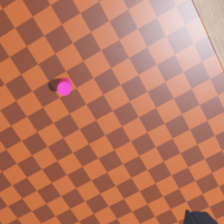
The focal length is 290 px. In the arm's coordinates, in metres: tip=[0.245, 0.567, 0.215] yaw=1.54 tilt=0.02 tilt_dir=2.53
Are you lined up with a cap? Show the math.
Cap: at (64, 86)
Going straight down, the gripper lands at: (79, 71)
Error right in the picture ~ -0.019 m
Error up in the picture ~ -0.016 m
Picture right, in the arm's axes = (cos(yaw), sin(yaw)) = (cos(1.54), sin(1.54)) = (0.031, 1.000)
Picture up, in the arm's axes = (-sin(yaw), cos(yaw)) = (-1.000, 0.031)
Move = error right * picture right + error up * picture up = -0.019 * (0.031, 1.000) + (-0.016) * (-1.000, 0.031) = (0.015, -0.019) m
Goal = tip + move = (0.245, 0.567) + (0.015, -0.019) = (0.260, 0.548) m
Length of the move = sqrt(0.015**2 + (-0.019)**2) = 0.024 m
Lined up (within 0.02 m)? 0.024 >= 0.02, so no
